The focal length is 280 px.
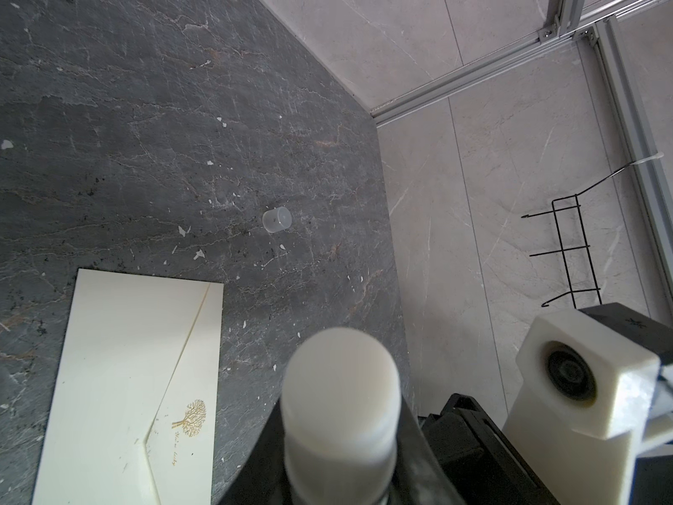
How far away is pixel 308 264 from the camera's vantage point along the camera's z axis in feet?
1.308

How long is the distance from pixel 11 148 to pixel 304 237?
0.275m

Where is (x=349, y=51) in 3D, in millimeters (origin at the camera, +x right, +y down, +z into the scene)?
(27, -376, 547)

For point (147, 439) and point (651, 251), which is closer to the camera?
point (147, 439)

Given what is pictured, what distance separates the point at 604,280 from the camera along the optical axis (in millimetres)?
519

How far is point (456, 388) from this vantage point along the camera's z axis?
65.6 cm

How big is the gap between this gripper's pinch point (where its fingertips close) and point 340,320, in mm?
351

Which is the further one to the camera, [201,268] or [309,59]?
[309,59]

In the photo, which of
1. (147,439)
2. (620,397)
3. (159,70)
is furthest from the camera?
(159,70)

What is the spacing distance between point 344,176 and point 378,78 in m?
0.277

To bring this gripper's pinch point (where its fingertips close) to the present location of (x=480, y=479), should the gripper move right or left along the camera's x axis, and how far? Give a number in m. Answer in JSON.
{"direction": "right", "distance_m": 0.066}

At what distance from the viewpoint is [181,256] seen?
25.1cm

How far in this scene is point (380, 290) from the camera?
58.0cm

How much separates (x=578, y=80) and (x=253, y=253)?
706mm

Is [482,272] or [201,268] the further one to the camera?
[482,272]

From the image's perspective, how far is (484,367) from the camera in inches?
24.55

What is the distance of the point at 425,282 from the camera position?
0.700 meters

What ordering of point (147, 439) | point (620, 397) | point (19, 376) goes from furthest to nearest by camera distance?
point (147, 439) → point (19, 376) → point (620, 397)

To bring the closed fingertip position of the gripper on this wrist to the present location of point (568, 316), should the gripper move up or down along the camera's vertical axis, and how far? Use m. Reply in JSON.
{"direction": "up", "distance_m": 0.023}

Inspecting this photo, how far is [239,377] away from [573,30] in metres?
0.812

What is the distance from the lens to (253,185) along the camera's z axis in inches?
13.12

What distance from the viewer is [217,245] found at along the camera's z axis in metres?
0.282

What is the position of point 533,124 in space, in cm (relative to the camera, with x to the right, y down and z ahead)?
(42.4, -25.8, 58.6)

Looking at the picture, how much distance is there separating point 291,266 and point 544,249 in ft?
1.728

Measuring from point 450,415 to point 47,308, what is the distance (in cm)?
24.2

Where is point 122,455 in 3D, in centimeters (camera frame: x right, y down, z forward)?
(-14.3, 12.6, 19.8)

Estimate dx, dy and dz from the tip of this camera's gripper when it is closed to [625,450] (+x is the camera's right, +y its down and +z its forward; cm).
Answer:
(9.7, 1.6, 0.1)
